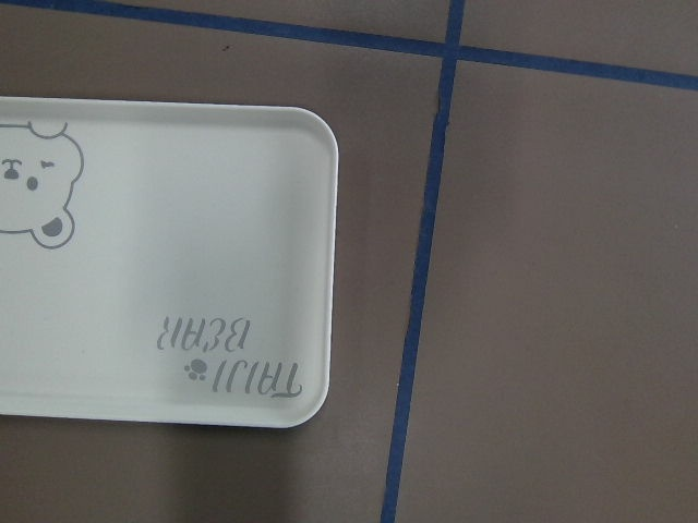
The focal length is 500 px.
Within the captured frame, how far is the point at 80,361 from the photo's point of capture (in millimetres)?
362

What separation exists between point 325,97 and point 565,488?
33.0 centimetres

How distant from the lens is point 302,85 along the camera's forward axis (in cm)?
36.0

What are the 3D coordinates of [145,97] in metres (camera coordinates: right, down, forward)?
(-0.146, -0.116, 0.360)

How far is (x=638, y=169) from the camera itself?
36.0cm

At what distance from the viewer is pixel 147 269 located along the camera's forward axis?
36.2cm

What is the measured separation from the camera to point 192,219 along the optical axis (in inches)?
14.20

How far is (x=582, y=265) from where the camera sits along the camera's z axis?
1.184 ft

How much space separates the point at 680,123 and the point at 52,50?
452mm

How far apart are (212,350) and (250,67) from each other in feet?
0.671

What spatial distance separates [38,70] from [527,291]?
38.5cm

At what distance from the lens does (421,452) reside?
0.363 meters

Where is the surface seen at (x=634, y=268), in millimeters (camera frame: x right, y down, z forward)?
(203, 6, 361)

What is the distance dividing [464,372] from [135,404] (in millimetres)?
236

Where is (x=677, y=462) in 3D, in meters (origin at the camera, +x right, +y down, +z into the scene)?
(0.237, 0.147, 0.363)

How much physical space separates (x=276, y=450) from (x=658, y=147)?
349mm

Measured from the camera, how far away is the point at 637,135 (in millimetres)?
359

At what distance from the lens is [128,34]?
36.0 cm
